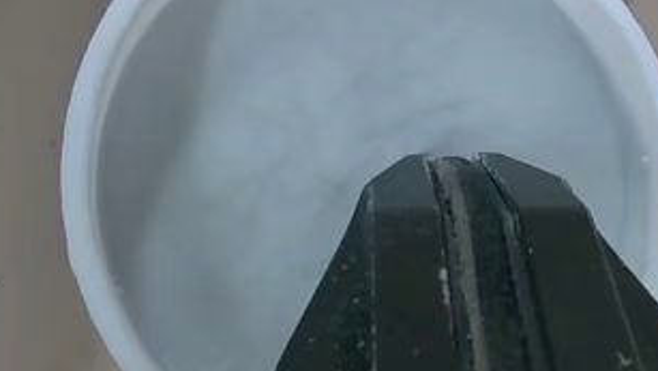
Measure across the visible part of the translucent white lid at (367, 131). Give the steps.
Real span ≈ 6.7 cm
Edge pixels: (70, 256), (636, 20)
Span in pixels = √((636 - 70)² + (256 - 20)²) = 613 px
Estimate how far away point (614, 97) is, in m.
0.10
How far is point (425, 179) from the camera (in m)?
0.09
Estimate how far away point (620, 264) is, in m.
0.07
